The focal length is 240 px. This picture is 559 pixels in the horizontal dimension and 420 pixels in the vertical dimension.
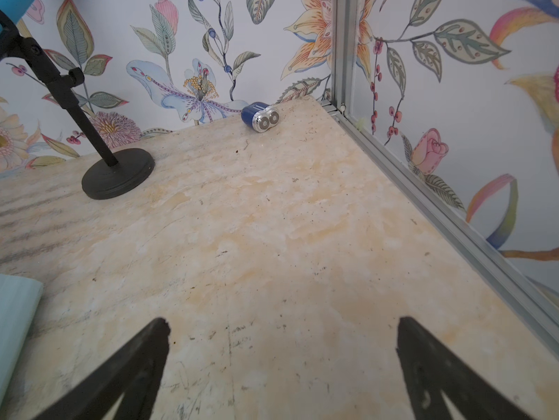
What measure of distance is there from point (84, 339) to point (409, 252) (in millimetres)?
333

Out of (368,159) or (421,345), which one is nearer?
(421,345)

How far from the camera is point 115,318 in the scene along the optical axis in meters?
0.243

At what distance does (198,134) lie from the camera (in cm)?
48.0

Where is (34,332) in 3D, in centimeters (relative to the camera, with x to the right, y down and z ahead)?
(-25.1, 11.7, 24.6)

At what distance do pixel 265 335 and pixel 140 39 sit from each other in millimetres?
455

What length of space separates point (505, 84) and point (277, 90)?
36.9cm

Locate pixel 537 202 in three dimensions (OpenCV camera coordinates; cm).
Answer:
(25.4, -0.7, 22.8)

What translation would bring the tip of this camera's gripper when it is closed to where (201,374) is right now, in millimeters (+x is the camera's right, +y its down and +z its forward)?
(-66, 79, 102)

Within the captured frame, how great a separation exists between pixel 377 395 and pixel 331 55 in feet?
1.688

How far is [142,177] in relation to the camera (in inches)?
15.20

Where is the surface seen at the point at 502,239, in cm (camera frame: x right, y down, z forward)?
(25.7, 3.1, 26.9)

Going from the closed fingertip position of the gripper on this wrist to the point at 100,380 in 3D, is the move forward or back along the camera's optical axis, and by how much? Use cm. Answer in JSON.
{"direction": "back", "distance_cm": 3.0}

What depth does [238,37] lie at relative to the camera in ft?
1.351

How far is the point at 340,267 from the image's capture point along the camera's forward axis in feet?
0.800

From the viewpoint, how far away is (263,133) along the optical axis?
1.459 ft

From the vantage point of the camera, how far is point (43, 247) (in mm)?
327

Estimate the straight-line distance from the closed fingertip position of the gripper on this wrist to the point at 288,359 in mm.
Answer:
121

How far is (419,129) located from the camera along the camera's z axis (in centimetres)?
35.1

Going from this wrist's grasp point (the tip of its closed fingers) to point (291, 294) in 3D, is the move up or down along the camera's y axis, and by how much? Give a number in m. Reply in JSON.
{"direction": "down", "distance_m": 0.030}

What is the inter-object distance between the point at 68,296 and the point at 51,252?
0.092m

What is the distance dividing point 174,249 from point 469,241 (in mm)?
363

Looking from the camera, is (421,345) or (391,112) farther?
(391,112)

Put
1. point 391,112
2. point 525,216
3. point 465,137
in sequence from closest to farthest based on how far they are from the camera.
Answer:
point 525,216, point 465,137, point 391,112

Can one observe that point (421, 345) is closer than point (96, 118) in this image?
Yes

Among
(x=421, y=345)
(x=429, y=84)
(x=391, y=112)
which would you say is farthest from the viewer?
(x=391, y=112)

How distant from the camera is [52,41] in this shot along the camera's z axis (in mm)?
353
